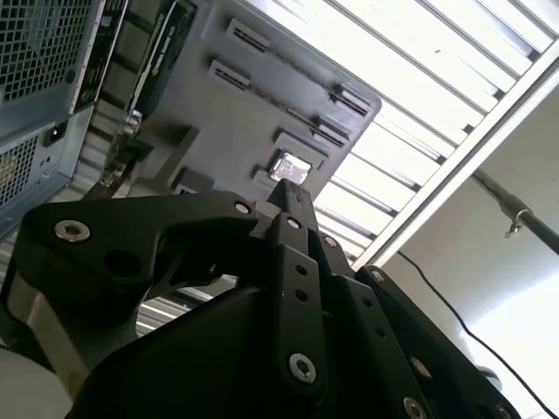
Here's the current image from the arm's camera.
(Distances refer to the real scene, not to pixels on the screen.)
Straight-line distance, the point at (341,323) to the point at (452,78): 32.1 cm.
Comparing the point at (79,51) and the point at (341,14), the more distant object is the point at (341,14).
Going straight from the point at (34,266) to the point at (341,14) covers 31.2 cm.
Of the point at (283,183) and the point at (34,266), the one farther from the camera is the point at (283,183).
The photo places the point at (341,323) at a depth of 8.7 cm.
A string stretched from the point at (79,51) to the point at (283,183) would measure 20.3 cm.
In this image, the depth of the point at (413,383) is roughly 7.0 cm.
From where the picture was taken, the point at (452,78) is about 32.6 cm away.
